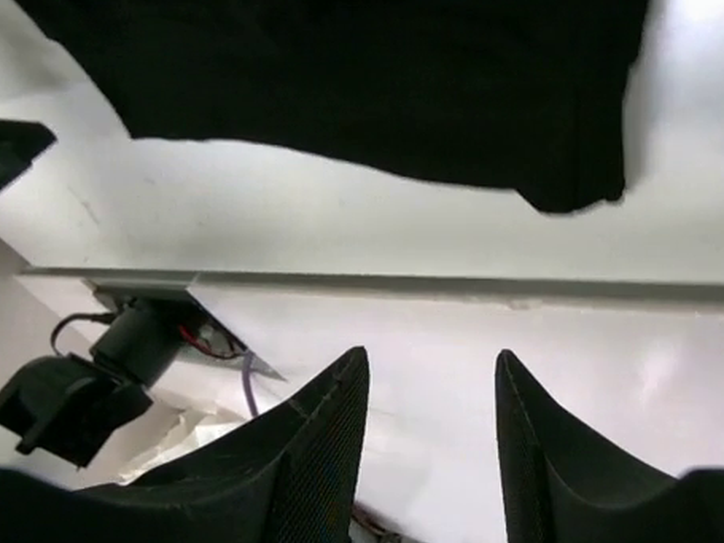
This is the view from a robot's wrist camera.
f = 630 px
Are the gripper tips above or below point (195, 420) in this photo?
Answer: Above.
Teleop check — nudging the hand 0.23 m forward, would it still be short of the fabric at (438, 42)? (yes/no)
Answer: No.
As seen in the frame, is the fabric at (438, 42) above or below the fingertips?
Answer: Above.
